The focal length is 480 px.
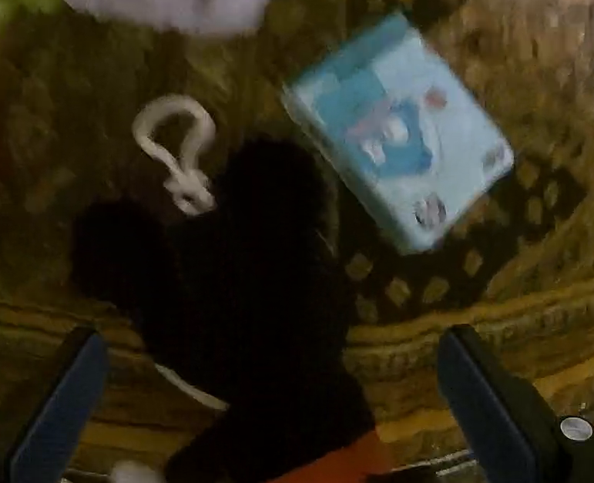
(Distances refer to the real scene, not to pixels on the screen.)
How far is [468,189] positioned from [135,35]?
0.455 ft

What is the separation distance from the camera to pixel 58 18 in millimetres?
165

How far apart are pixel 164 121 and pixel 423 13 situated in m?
0.12

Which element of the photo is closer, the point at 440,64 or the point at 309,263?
the point at 309,263

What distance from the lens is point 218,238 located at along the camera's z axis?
0.13 metres

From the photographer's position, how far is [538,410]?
3.11 inches

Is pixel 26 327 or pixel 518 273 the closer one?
pixel 26 327

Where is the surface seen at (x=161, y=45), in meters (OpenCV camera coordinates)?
(-0.053, -0.076, 0.170)

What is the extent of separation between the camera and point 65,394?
8.5 centimetres

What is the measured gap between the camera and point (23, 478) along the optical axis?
63mm

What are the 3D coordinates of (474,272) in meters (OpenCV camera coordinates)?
(0.071, 0.013, 0.180)

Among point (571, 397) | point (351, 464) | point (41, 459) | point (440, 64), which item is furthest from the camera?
point (571, 397)

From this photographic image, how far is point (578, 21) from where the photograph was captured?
0.651 ft

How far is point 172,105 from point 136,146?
2.0cm

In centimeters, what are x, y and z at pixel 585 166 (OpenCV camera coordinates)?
(13.5, -3.2, 19.1)

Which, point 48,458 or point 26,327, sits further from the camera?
point 26,327

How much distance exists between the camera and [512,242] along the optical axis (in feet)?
0.60

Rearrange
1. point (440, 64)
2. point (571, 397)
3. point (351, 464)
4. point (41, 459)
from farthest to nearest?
point (571, 397), point (440, 64), point (351, 464), point (41, 459)

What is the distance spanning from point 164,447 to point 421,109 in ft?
0.50

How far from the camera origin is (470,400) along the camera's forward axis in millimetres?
94

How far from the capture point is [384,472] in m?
0.11

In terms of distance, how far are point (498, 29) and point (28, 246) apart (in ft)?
0.73

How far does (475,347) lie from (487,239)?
92 mm
